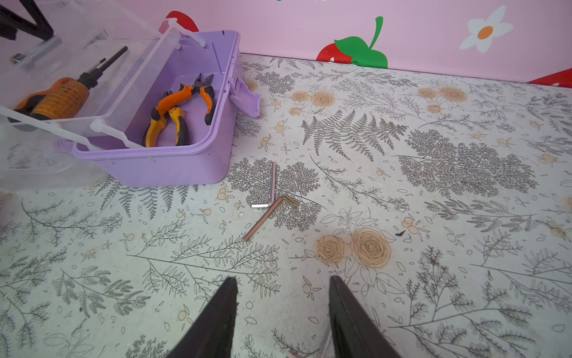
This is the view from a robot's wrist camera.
How much distance separates the camera from the surface at (508, 220)?
a: 8.5 inches
b: 50.3 inches
c: 27.8 inches
d: 15.3 inches
Answer: a
Depth of the surface at (215, 14) from the viewer?
a: 7.2 inches
b: 17.8 inches
c: 11.3 inches
d: 27.9 inches
Answer: b
How much is the distance from the surface at (508, 220) to the surface at (386, 211)?
a: 10.4 inches
b: 4.9 inches
c: 46.2 inches
d: 21.9 inches
Answer: b
Is the separation between the surface at (472, 130) and the camera under 20 inches?
a: No
b: Yes
Answer: b
Report the point-to-point distance between the surface at (172, 205) and the surface at (472, 130).
a: 23.5 inches
b: 16.6 inches
Answer: b
Depth-wise, which is further back, the surface at (386, 211) or the surface at (168, 307)?
a: the surface at (168, 307)
b: the surface at (386, 211)
Answer: b
What is the true 3D distance from the surface at (83, 76) to the surface at (215, 14)?
a: 5.2 inches
b: 8.0 inches
c: 12.3 inches
Answer: c
The surface at (83, 76) is how far from the camera?
a: 5.6 inches
b: 10.1 inches
Answer: b
